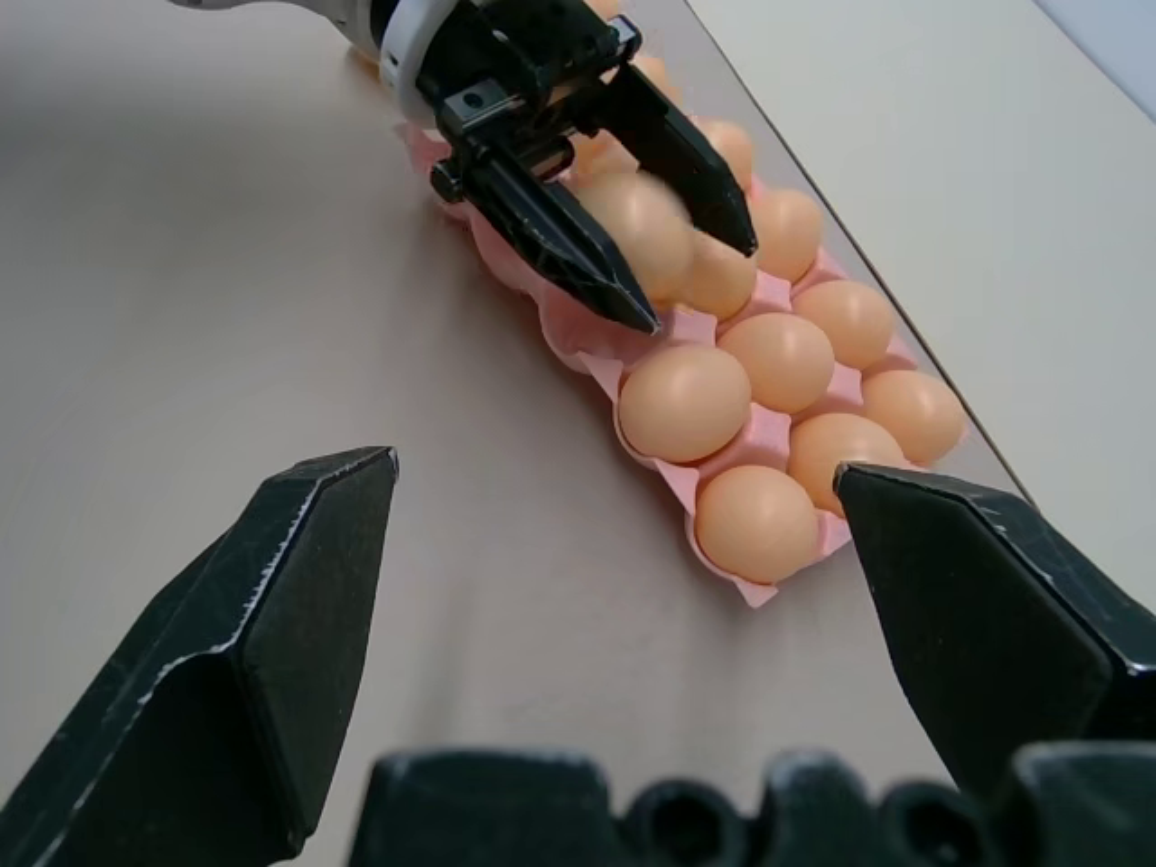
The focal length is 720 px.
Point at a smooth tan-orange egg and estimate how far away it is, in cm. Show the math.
Location: (683, 405)
Edges: (618, 404), (748, 404)
Size in pixels = 748 - 618 = 130 px
Physical size ~ 4.4 cm
Distance from the camera = focal length * physical size / size in pixels = 720 * 4.4 / 130 = 24.4 cm
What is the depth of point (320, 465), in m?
0.085
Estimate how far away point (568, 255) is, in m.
0.209
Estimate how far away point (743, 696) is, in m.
0.231
